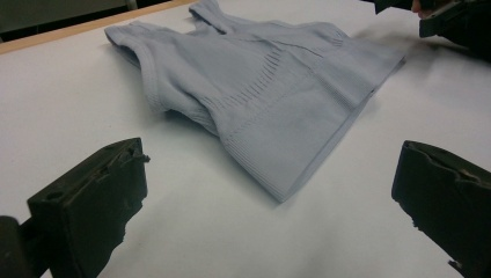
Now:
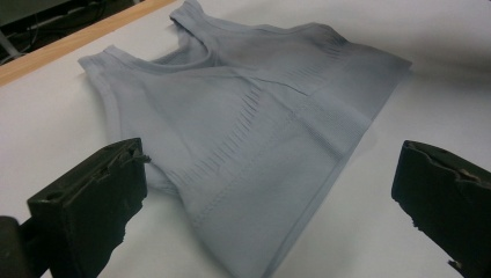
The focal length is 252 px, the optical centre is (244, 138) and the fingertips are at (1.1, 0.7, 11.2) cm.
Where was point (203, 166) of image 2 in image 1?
[232, 99]
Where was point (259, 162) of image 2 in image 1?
[283, 103]
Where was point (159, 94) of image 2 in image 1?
[190, 47]
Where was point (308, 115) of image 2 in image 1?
[324, 72]
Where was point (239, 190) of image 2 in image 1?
[266, 120]
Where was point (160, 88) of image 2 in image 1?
[191, 43]
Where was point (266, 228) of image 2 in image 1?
[291, 154]
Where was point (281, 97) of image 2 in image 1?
[300, 57]
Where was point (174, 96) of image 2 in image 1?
[204, 49]
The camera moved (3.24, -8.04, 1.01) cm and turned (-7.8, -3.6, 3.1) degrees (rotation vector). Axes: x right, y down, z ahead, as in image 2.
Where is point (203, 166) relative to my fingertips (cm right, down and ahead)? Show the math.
Match in image 1: (232, 99)
Lens distortion: small
Without the rotation = (232, 99) rotated by (7.8, 3.6, -3.1) degrees = (245, 63)
Parallax in y = 63 - 166 = -103 px
Pixels from centre = 63 - 138 = -75 px
Depth = (focal length * move down - pixels from centre * move ahead) / parallax = (252 * (-8.04) - (-75) * 1.01) / (-103) = (-2026.08 - (-75.75)) / (-103) = -1950.33 / (-103) = 18.9 cm
Right of the camera = (x - centre x) * depth / focal length = (203 - 244) * 18.9 / 252 = -3.1 cm
Down from the camera = (y - centre y) * depth / focal length = (166 - 138) * 18.9 / 252 = 2.1 cm
Offset = (right, down, depth) - fingertips = (-3.1, 2.1, 18.9) - (1.1, 0.7, 11.2) = (-4.2, 1.4, 7.7) cm
If I closed now, would that point be between the fingertips? no
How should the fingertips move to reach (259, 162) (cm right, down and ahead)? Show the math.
Match in image 1: (283, 103)
Lens distortion: small
Without the rotation = (283, 103) rotated by (7.8, 3.6, -3.1) degrees = (298, 64)
Parallax in y = 64 - 162 = -98 px
Pixels from centre = 64 - 138 = -74 px
Depth = (focal length * move down - pixels from centre * move ahead) / parallax = (252 * (-8.04) - (-74) * 1.01) / (-98) = (-2026.08 - (-74.74)) / (-98) = -1951.34 / (-98) = 19.9 cm
Right of the camera = (x - centre x) * depth / focal length = (259 - 244) * 19.9 / 252 = 1.2 cm
Down from the camera = (y - centre y) * depth / focal length = (162 - 138) * 19.9 / 252 = 1.9 cm
Offset = (right, down, depth) - fingertips = (1.2, 1.9, 19.9) - (1.1, 0.7, 11.2) = (0.1, 1.2, 8.7) cm
If I closed now, would that point be between the fingertips? no
